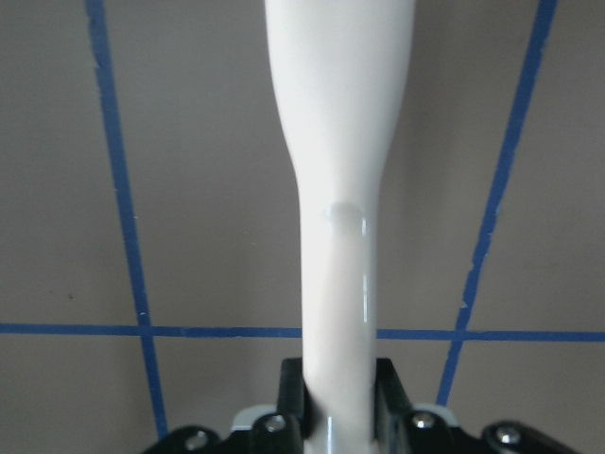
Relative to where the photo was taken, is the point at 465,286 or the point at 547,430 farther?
the point at 547,430

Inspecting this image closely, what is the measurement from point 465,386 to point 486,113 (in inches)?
8.87

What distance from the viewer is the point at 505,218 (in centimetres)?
28.7

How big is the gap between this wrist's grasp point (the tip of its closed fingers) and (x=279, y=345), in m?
0.184

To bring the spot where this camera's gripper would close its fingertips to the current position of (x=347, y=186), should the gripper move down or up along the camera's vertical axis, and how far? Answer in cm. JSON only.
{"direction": "up", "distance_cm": 7.1}

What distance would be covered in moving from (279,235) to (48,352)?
0.695 ft

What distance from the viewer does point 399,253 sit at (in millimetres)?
300

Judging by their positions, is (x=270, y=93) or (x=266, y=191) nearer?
(x=270, y=93)

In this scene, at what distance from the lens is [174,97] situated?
248 mm

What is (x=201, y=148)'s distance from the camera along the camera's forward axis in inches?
10.37

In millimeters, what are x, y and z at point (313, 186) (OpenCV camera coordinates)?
(1, -11, 127)

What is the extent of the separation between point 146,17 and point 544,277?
11.88 inches

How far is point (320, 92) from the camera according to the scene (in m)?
0.119

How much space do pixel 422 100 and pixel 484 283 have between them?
14.1 cm

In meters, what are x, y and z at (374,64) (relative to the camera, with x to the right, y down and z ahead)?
(0.018, -0.043, 0.118)

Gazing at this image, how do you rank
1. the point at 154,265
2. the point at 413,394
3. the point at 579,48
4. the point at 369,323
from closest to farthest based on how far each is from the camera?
the point at 369,323 → the point at 579,48 → the point at 154,265 → the point at 413,394

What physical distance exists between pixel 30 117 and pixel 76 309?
0.143 metres

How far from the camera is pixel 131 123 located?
0.256 metres

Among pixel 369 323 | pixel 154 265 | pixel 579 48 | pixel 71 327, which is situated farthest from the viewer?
pixel 71 327

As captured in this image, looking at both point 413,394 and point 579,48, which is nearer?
point 579,48

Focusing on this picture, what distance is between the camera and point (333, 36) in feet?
0.378

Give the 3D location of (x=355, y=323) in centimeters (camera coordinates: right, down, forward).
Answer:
(1.4, 2.9, 12.9)

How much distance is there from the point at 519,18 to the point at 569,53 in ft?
0.118

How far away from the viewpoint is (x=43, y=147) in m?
0.263

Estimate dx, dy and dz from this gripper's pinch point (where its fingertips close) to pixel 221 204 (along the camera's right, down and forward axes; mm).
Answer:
(-67, -72, 122)

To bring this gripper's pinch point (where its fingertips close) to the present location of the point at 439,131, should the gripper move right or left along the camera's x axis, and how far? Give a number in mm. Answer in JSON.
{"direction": "right", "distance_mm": 67}

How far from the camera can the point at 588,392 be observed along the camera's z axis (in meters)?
0.362
